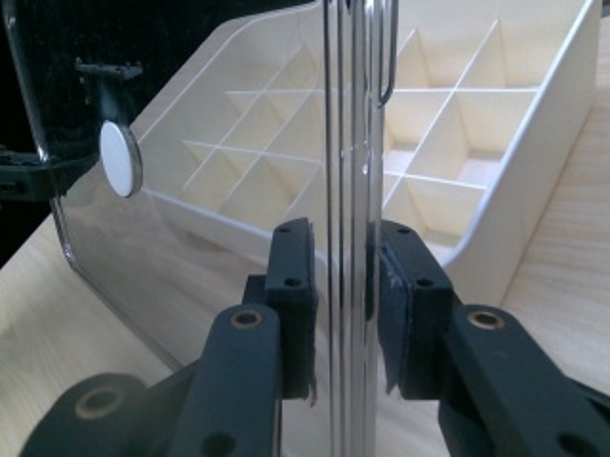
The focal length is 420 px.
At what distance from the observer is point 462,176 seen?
0.826ft

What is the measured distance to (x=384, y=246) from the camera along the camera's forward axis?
94 millimetres

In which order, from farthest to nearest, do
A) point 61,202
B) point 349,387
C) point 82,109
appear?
point 61,202, point 82,109, point 349,387

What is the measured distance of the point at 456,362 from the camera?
0.067 m

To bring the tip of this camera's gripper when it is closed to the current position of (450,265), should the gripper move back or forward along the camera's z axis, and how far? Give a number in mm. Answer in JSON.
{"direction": "forward", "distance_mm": 26}

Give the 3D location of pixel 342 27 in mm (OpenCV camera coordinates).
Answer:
(6, -35, 72)

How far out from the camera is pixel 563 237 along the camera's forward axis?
0.204 metres

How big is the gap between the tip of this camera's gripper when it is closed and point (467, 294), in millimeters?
73

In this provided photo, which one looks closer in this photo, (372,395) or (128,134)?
(372,395)

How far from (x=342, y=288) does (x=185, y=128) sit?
130mm

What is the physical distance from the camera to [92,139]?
0.781 feet

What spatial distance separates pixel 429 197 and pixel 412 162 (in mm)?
21

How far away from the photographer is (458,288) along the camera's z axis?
5.86 inches

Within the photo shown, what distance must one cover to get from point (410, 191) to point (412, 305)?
0.150m

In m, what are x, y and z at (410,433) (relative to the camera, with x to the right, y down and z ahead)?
(0.048, 0.093, 0.187)

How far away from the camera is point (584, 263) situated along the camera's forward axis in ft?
0.631

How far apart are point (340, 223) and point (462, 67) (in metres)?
0.253

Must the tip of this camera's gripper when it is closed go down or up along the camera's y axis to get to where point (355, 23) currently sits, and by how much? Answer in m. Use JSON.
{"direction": "up", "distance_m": 0.044}

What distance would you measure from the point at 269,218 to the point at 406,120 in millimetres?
166

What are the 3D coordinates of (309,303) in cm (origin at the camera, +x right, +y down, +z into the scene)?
(0.1, 1.4, 7.9)

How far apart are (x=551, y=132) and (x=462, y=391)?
0.542ft

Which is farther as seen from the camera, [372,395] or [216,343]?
[372,395]

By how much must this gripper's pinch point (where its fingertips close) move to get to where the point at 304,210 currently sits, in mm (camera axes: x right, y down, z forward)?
(-9, -14, 14)

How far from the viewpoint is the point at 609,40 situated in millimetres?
260

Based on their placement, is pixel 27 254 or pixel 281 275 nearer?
pixel 281 275

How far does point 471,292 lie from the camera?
0.162 m

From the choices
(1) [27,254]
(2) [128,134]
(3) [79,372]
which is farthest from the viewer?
(1) [27,254]
